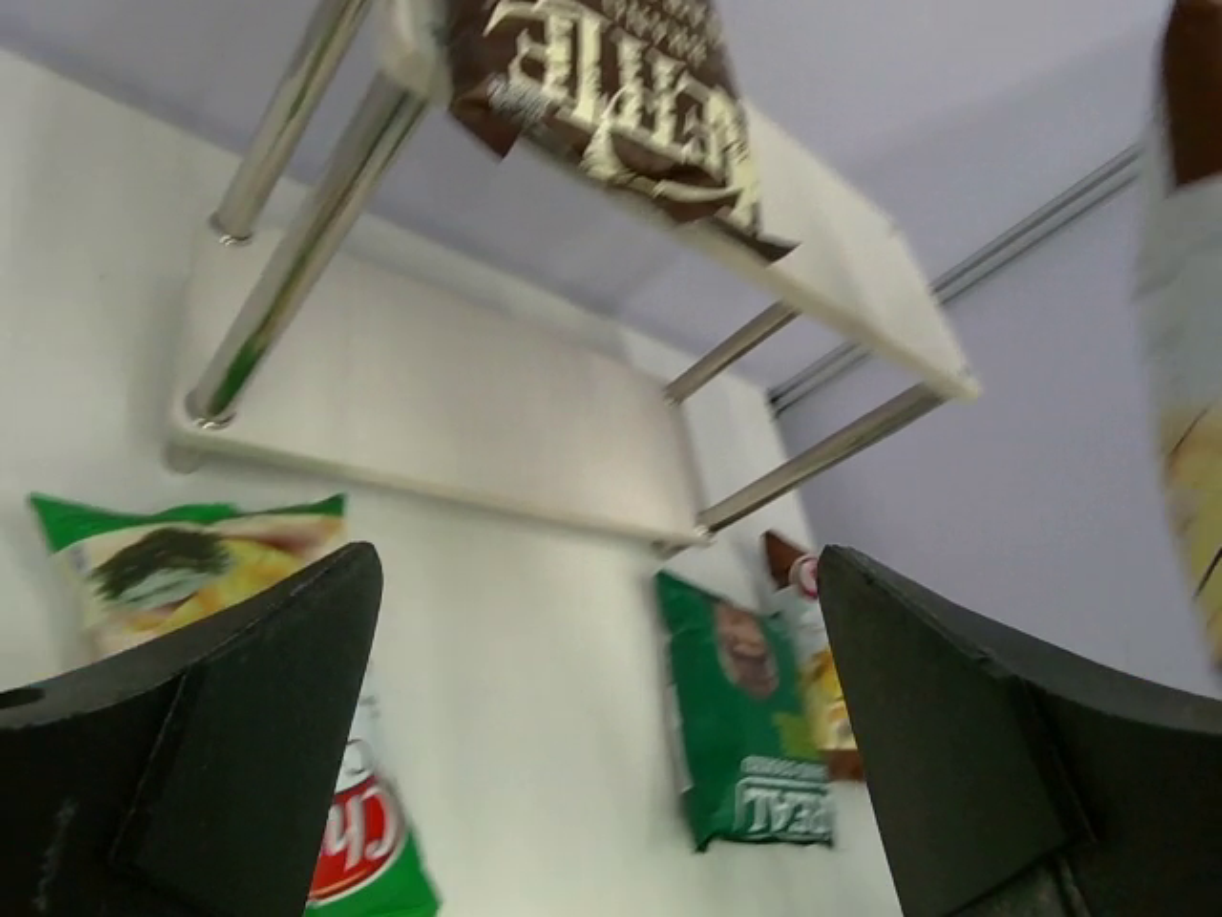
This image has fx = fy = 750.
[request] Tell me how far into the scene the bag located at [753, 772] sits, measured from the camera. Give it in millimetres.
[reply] approx. 628 mm
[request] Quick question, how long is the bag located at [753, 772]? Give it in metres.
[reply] approx. 0.211 m
